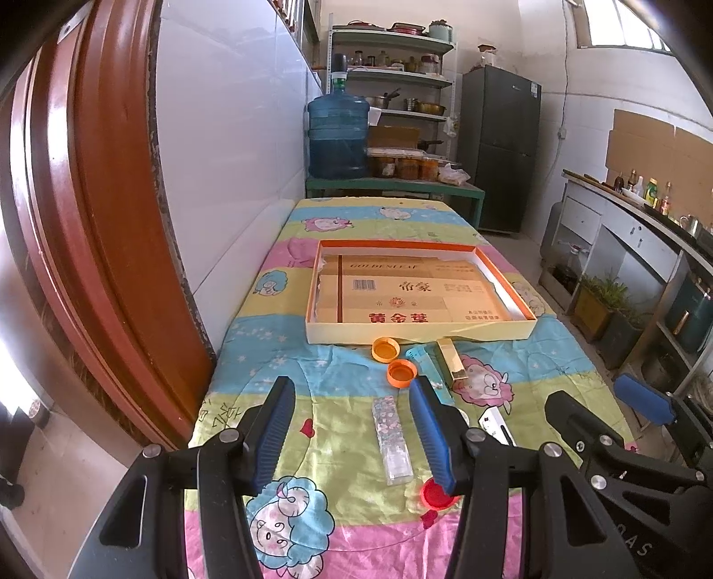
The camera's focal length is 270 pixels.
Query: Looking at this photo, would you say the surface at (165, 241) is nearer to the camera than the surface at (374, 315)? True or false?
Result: true
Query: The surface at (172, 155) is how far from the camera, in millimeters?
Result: approximately 184 mm
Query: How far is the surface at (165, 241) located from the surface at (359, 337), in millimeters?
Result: approximately 227 mm
